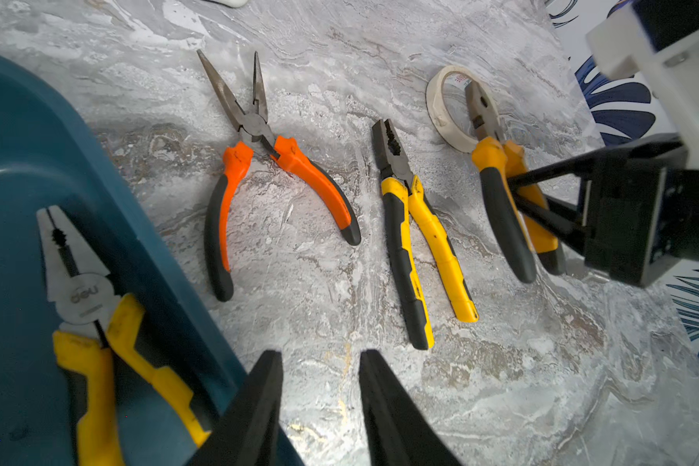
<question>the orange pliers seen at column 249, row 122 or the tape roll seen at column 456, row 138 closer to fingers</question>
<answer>the orange pliers</answer>
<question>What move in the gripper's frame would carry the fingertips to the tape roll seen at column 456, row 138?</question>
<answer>right: 14.1 cm, then up: 3.7 cm, then forward: 21.4 cm</answer>
